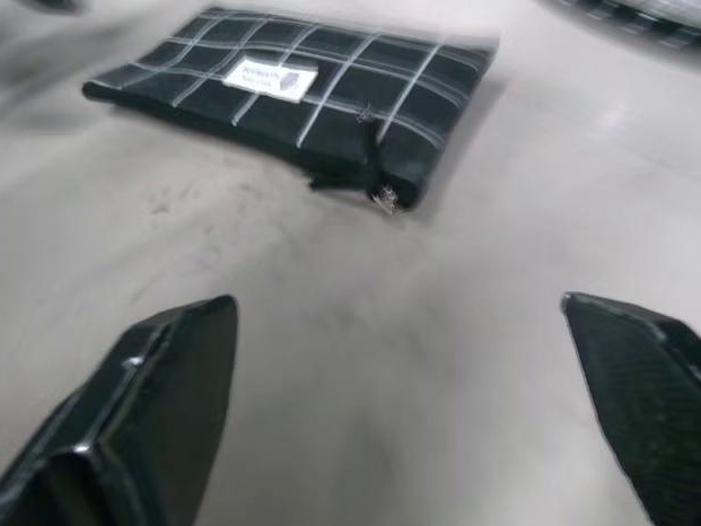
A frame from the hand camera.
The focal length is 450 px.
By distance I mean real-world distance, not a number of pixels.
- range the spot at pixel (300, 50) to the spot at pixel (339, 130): 75 millimeters.
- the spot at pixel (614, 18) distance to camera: 308 millimeters.
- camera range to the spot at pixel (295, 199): 222 millimeters.
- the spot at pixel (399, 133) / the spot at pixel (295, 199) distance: 60 millimeters.
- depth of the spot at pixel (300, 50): 261 millimeters.
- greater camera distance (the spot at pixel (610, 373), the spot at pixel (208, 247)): The spot at pixel (208, 247).
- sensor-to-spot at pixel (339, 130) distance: 222 millimeters.
